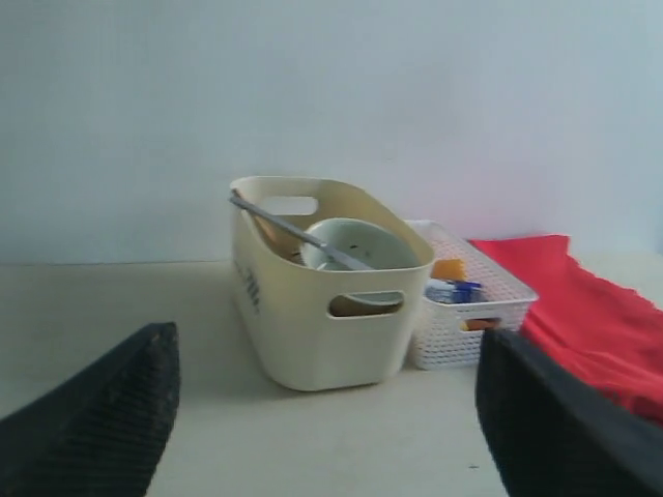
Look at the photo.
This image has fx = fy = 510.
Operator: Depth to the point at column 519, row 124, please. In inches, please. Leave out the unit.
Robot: 30.7
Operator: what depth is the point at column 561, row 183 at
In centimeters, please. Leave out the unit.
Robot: 86.2
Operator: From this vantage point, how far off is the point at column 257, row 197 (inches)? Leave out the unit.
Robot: 24.7
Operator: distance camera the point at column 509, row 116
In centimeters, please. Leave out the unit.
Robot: 76.8
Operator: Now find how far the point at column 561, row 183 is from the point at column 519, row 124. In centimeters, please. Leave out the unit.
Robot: 15.4
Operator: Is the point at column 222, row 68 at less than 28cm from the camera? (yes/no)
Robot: no
